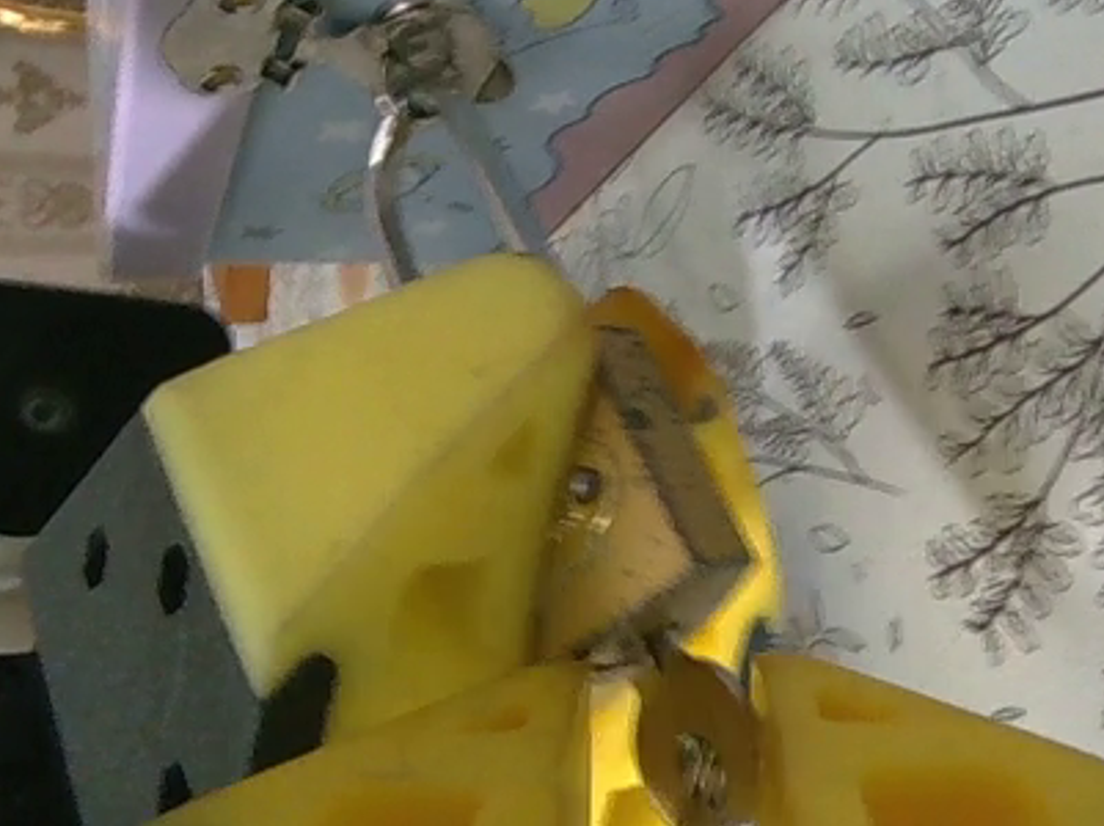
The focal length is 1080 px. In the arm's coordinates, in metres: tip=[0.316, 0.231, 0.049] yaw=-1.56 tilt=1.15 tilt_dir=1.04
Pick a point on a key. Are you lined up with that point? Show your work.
Key: at (697, 744)
Going straight down, the gripper lands at: (671, 711)
Offset right in the picture ≈ 0.010 m
Offset up in the picture ≈ 0.001 m
Picture right, in the arm's axes = (cos(yaw), sin(yaw)) = (cos(-1.56), sin(-1.56)) = (0.011, -1.000)
Picture up, in the arm's axes = (-sin(yaw), cos(yaw)) = (1.000, 0.011)
Move = offset right × picture right + offset up × picture up = 0.010 × (0.011, -1.000) + 0.001 × (1.000, 0.011) = (0.001, -0.010) m
New position = tip + move = (0.316, 0.231) + (0.001, -0.010) = (0.317, 0.221) m
Distance to move = √(0.001² + (-0.010)²) = 0.010 m
Lined up (within 0.02 m)? 0.010 < 0.02, so yes
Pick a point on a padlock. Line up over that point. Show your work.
Padlock: at (637, 455)
Going straight down, the gripper lands at: (671, 711)
Offset right in the picture ≈ 0.003 m
Offset up in the picture ≈ 0.023 m
Picture right, in the arm's axes = (cos(yaw), sin(yaw)) = (cos(-1.56), sin(-1.56)) = (0.011, -1.000)
Picture up, in the arm's axes = (-sin(yaw), cos(yaw)) = (1.000, 0.011)
Move = offset right × picture right + offset up × picture up = 0.003 × (0.011, -1.000) + 0.023 × (1.000, 0.011) = (0.023, -0.003) m
New position = tip + move = (0.316, 0.231) + (0.023, -0.003) = (0.339, 0.228) m
Distance to move = √(0.023² + (-0.003)²) = 0.023 m
Lined up to begin with (within 0.02 m)? 0.023 ≥ 0.02, so no
